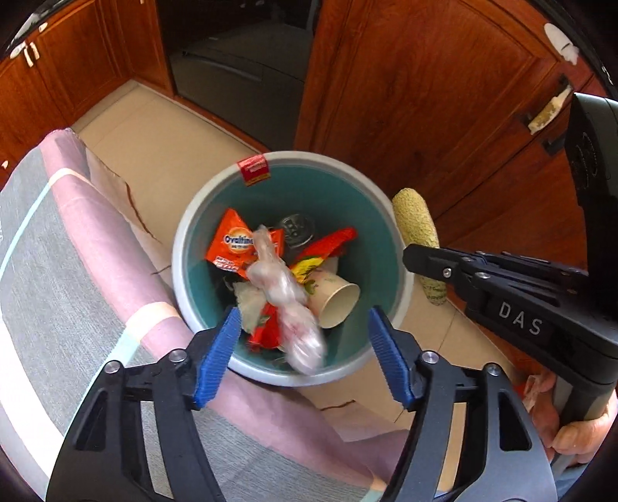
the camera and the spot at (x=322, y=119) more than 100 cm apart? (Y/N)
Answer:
N
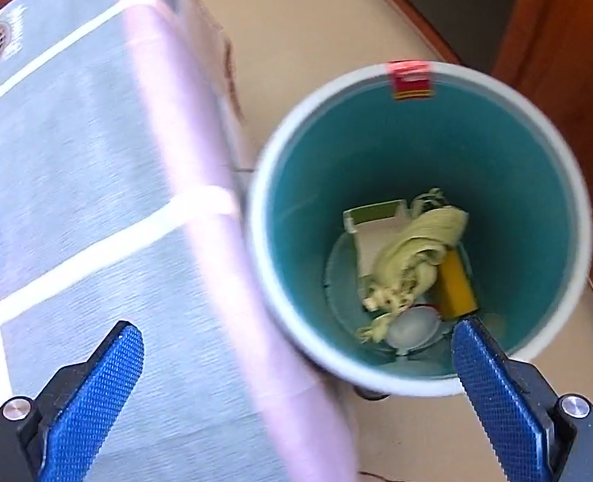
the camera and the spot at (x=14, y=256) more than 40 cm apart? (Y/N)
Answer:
N
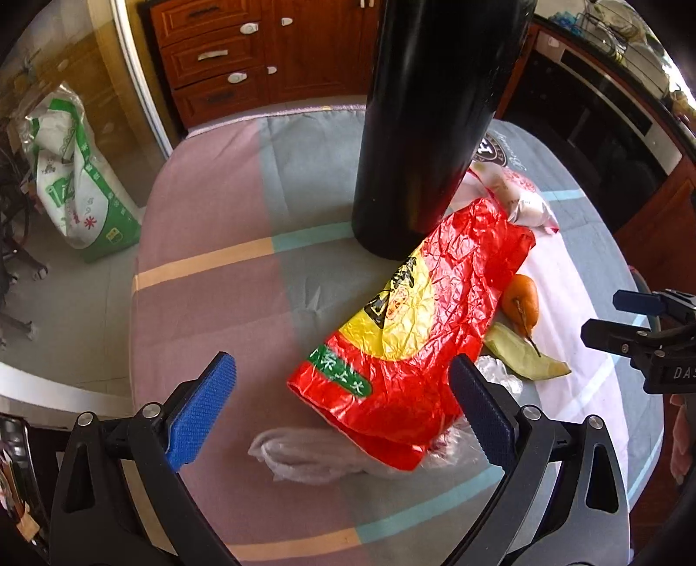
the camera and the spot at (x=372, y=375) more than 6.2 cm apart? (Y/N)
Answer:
Y
